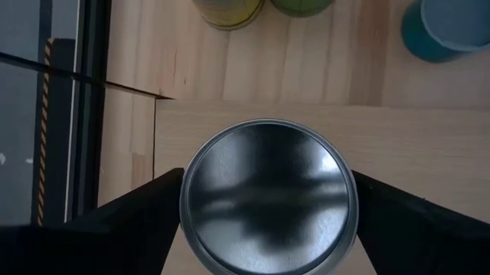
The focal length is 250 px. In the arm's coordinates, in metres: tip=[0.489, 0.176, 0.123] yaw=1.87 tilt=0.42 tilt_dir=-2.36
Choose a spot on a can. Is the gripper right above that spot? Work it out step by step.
Can: at (267, 194)
Spot straight below the gripper: (269, 183)
Offset right in the picture ~ 0.002 m
Offset up in the picture ~ -0.001 m
Picture right, in the arm's axes = (cos(yaw), sin(yaw)) = (cos(1.87), sin(1.87)) = (-0.295, 0.956)
Picture up, in the arm's axes = (-sin(yaw), cos(yaw)) = (-0.956, -0.295)
Move = offset right * picture right + offset up * picture up = 0.002 * (-0.295, 0.956) + (-0.001) * (-0.956, -0.295) = (0.000, 0.002) m
Target = tip + move = (0.489, 0.176) + (0.000, 0.002) = (0.489, 0.178) m
Length of the move = sqrt(0.000**2 + 0.002**2) = 0.002 m
Lined up (within 0.02 m)? 0.002 < 0.02, so yes
